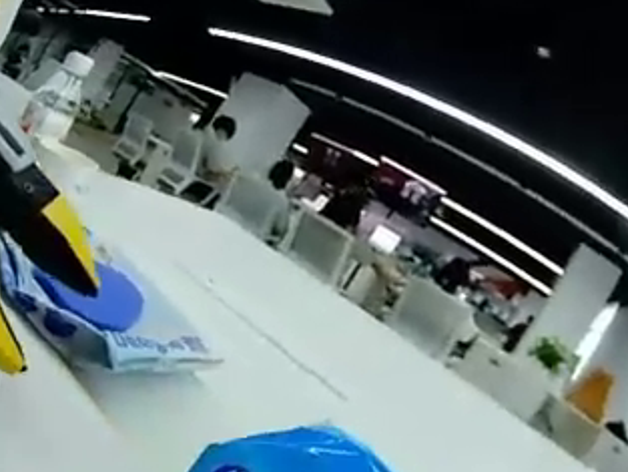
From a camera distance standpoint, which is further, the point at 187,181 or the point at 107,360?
the point at 187,181

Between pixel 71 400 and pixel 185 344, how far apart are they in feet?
0.333

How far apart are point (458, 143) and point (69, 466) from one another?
5002 mm

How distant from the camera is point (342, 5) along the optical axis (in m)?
3.738

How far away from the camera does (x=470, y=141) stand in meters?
4.618

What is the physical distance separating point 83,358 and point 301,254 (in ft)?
9.565

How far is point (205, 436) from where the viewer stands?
231 millimetres

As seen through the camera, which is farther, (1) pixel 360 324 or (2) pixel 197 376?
(1) pixel 360 324

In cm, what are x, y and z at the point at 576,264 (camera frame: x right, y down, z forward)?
(320.9, 21.7, 450.4)

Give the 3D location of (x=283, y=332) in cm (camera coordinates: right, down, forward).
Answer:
(-3.8, 12.0, 52.3)

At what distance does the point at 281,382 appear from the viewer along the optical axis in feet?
1.229

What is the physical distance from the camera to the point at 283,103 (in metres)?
5.039

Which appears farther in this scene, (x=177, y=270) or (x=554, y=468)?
(x=554, y=468)

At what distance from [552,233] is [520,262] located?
1.869ft

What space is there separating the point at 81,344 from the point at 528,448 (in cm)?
73.3

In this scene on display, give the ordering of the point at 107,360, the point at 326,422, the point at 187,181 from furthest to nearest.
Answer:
the point at 187,181, the point at 326,422, the point at 107,360

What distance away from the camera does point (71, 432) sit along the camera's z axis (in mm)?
168

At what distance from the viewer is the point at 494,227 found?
481.1cm

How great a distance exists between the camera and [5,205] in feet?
0.524

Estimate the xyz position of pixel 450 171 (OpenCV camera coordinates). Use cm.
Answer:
(162.9, -81.4, 493.4)

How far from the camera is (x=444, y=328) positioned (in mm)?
2878

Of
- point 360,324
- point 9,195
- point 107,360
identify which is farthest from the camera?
point 360,324

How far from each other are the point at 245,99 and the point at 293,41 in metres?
0.938
